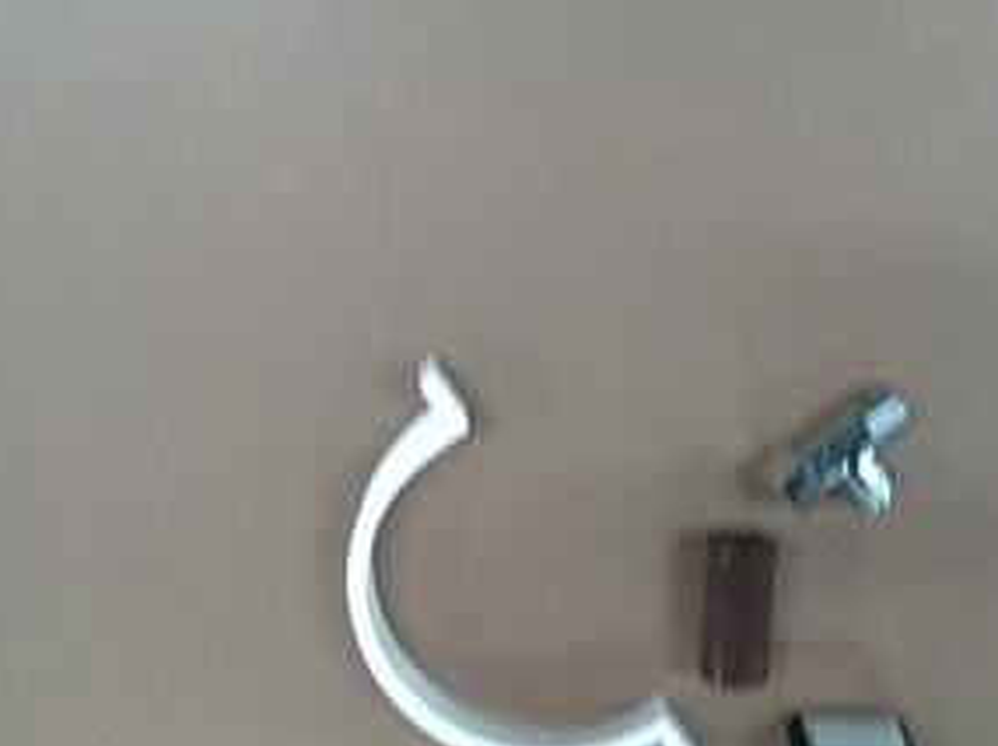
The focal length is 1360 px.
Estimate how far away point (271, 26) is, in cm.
51.1
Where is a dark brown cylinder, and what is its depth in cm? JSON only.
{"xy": [737, 555], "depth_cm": 54.0}
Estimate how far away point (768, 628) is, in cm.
55.2
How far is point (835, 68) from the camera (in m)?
0.519
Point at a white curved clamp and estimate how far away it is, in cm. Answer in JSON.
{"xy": [488, 740], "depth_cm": 56.4}
